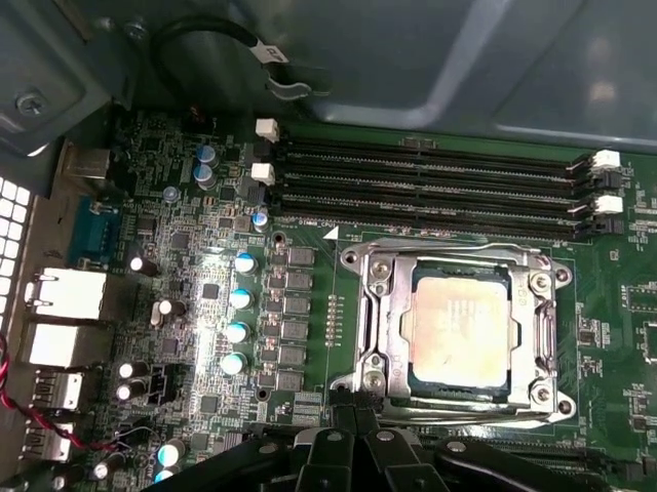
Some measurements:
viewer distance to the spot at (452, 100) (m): 0.169
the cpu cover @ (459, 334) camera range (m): 0.166
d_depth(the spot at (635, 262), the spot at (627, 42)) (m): 0.054
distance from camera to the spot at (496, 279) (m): 0.175
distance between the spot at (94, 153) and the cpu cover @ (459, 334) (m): 0.162
